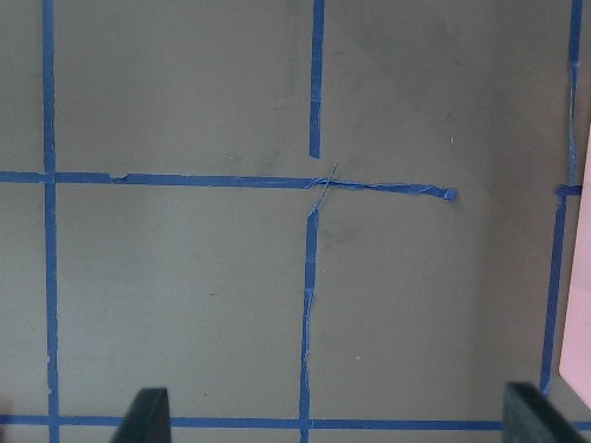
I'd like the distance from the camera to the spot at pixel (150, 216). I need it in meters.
About 0.506 m.

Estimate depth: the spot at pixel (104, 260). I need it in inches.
About 20.1 in.

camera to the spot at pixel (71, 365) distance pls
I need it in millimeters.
About 525 mm.

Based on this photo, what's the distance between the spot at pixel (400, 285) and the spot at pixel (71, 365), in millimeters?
About 321 mm.

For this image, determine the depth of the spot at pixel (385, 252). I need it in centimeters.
About 51.8 cm.

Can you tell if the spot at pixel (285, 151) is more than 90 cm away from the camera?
No.

